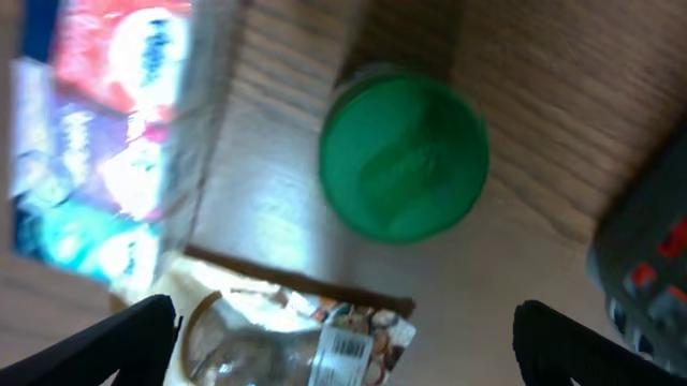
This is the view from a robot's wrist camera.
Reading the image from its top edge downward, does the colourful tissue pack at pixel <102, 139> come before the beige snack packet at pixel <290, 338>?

yes

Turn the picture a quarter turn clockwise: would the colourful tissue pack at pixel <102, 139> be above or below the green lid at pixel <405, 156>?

above

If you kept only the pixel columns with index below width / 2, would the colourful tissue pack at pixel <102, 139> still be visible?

yes

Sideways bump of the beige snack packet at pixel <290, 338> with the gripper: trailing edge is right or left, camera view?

right

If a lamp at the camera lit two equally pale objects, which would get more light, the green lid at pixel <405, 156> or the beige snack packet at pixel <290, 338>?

the green lid

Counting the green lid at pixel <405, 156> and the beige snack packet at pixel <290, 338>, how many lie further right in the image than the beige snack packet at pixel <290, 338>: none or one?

one

